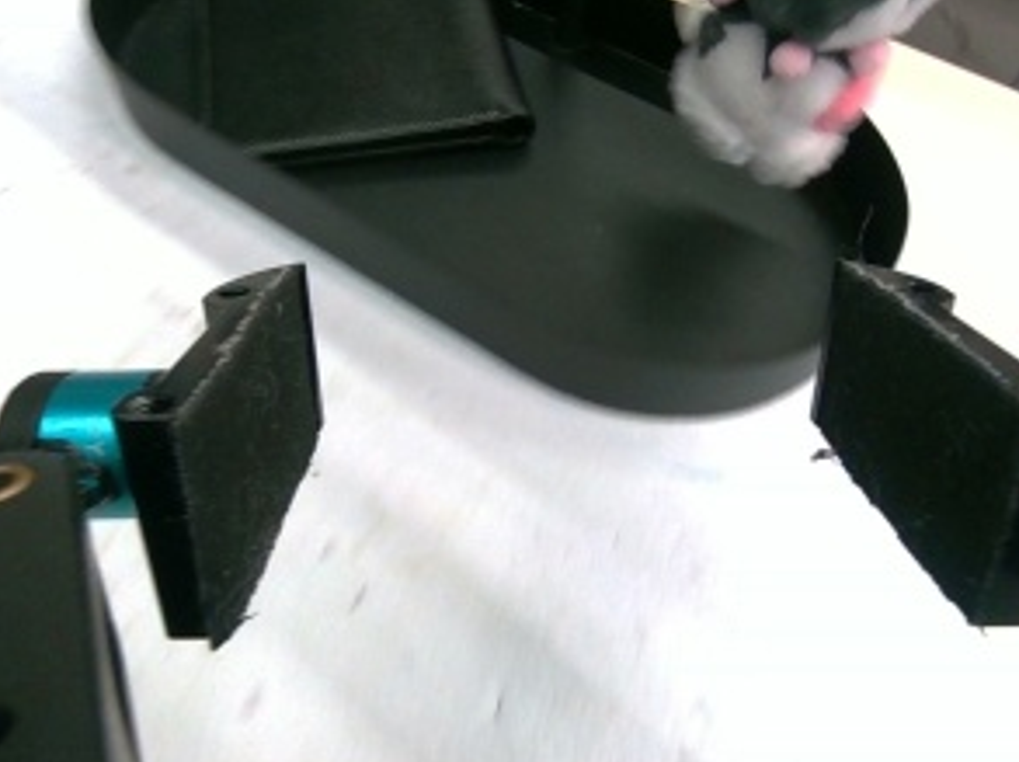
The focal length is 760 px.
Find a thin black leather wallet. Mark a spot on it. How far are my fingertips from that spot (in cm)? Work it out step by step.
Where the fingertips would meet: at (565, 412), depth ≈ 11.2 cm
Thin black leather wallet: at (356, 67), depth ≈ 26.8 cm
Ahead = object depth - fingertip depth = 26.8 - 11.2 = 15.6 cm
Right of the fingertips ≈ -6.2 cm
Down from the fingertips ≈ -11.1 cm
Straight-line distance = √(ahead² + right² + down²) = √(15.6² + (-6.2)² + (-11.1)²) = 20.1 cm
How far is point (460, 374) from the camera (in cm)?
21.9
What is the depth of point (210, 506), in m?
0.078
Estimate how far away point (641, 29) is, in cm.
28.6
